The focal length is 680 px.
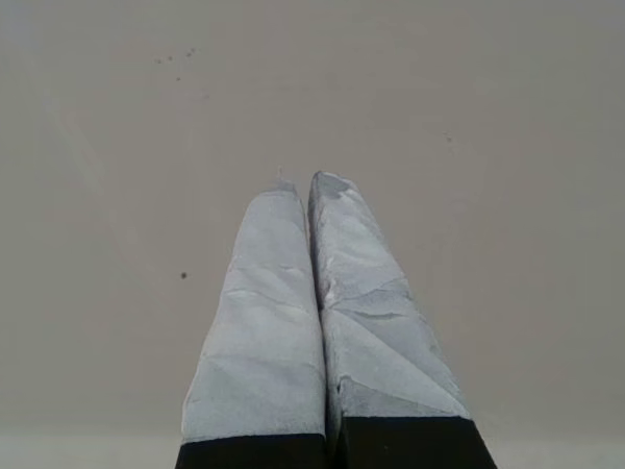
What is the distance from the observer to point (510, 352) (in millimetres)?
229

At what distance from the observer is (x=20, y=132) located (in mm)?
265

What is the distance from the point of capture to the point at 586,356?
0.749ft

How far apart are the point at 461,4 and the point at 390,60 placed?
0.140 ft

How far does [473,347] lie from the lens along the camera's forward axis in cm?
22.9

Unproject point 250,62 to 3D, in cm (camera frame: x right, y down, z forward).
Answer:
(-2.6, -7.2, 28.1)

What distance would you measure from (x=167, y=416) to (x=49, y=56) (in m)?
0.166

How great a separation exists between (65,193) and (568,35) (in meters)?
0.211

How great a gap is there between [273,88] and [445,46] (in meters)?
0.073

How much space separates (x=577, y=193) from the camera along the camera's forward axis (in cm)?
25.5

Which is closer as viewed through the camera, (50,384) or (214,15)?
(50,384)

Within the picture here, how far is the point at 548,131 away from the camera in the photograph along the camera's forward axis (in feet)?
0.873

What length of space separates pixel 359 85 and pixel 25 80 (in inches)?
5.54

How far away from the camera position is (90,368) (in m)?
0.221

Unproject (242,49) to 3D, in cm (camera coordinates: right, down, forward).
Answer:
(-3.0, -7.8, 28.4)

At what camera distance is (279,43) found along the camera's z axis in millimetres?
285

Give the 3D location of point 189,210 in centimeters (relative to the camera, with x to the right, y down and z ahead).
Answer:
(-4.6, -0.9, 24.9)

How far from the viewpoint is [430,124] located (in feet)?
0.879
